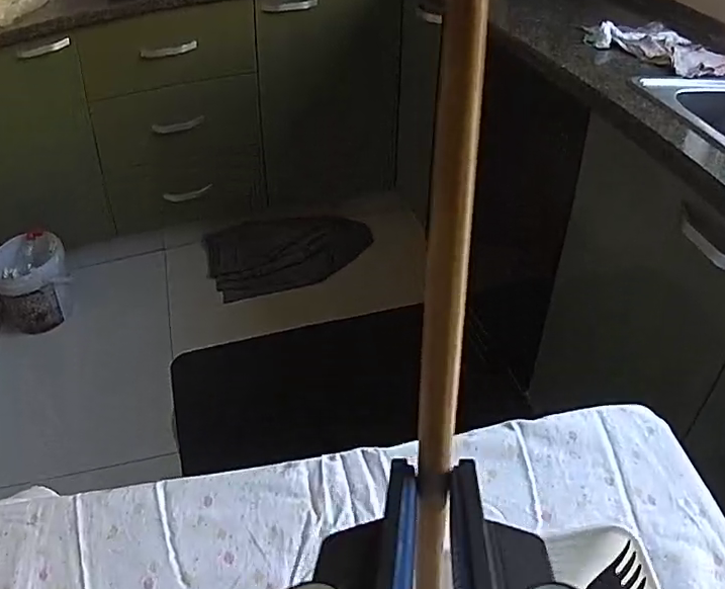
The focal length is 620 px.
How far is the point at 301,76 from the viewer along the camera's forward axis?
1.667 m

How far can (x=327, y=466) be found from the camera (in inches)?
18.00

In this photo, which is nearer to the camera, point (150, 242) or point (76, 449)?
point (76, 449)

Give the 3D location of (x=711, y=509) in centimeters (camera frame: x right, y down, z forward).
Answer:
(26.9, 16.6, 40.8)

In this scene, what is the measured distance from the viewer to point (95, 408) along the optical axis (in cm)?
143.7

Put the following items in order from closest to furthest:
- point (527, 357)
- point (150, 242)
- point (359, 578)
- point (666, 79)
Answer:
point (359, 578)
point (666, 79)
point (527, 357)
point (150, 242)

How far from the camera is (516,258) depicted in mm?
1261

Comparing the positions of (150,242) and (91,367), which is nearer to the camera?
(91,367)

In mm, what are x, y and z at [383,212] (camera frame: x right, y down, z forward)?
(68, -271, 2034)

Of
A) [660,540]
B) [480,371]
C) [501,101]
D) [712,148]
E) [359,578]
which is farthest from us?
[480,371]

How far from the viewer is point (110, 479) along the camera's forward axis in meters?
1.279

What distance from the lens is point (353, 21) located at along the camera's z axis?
1.593m

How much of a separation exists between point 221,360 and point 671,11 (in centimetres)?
143.1

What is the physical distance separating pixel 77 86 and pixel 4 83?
0.688ft

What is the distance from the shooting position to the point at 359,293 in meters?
1.736

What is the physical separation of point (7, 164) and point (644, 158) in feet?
5.258

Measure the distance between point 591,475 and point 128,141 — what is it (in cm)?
156.3

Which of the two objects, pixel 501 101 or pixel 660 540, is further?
pixel 501 101

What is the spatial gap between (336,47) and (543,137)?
0.815 m

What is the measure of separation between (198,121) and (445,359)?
5.584ft

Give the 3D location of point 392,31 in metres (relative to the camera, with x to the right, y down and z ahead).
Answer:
(0.072, -0.738, 1.641)

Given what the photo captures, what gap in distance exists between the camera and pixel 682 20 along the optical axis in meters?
1.245

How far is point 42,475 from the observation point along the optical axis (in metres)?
1.281
